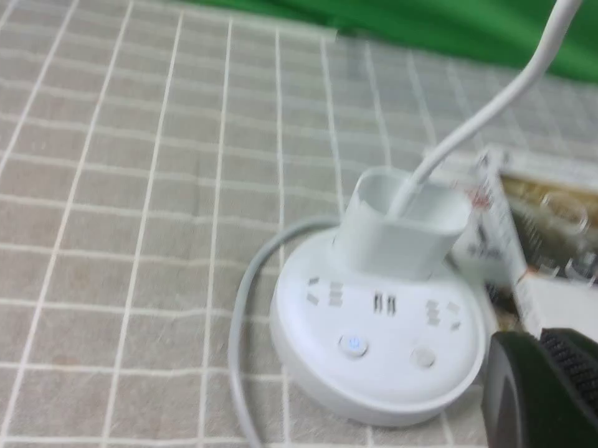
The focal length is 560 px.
So how far away from us is pixel [408, 257] in this picture in cm? 33.8
So how far away from us is pixel [84, 37] in this picture in cm? 50.2
So how far away from us is pixel [449, 93] in this picture in cm? 57.0
So how far away from us is pixel [258, 236] in this picture in cm? 39.4
So how far away from us is pixel [488, 65] in this picture in cm? 62.3
So how far away from us is pixel [346, 264] in this picture in cm? 35.3
Give me the direct distance from pixel [488, 65] to pixel [408, 257]. I need it in cm. 37.5
Measure the straight-line distance from pixel [84, 37] to pixel [346, 264]. I need it in cm. 32.3
